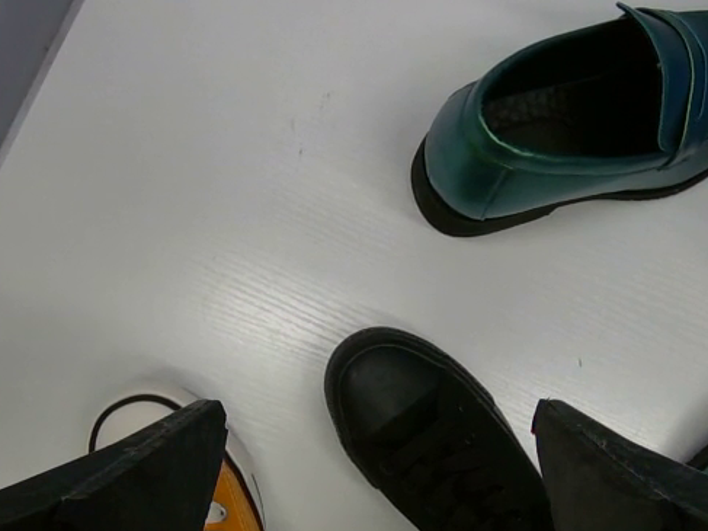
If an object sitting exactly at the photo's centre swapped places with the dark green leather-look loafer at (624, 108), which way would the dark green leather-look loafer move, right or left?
left

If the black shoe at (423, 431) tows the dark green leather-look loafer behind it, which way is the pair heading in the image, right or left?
left

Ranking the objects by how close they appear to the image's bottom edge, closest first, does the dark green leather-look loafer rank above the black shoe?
no

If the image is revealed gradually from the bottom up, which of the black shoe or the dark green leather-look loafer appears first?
the black shoe

